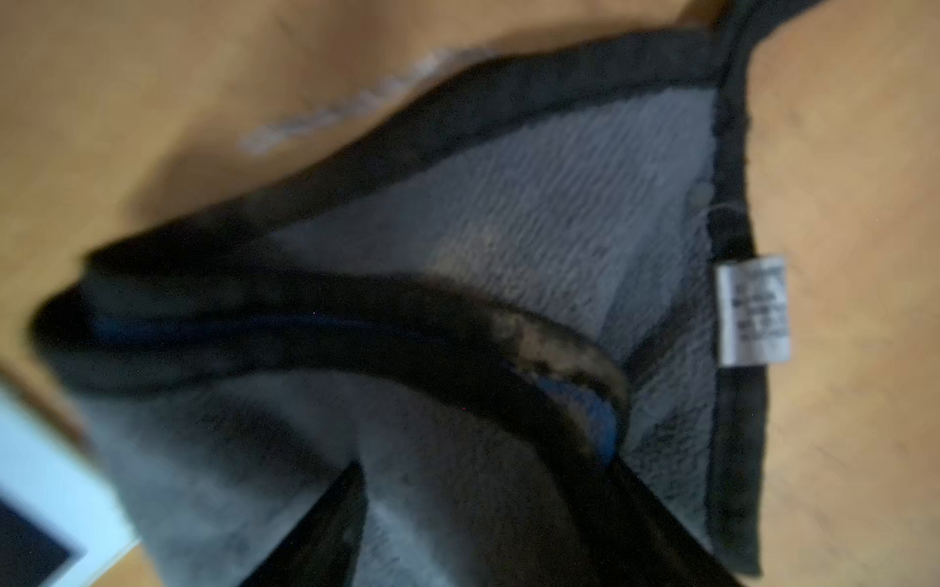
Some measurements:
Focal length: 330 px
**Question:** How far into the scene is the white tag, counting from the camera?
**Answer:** ~8 centimeters

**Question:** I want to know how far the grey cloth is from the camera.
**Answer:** ~8 centimeters

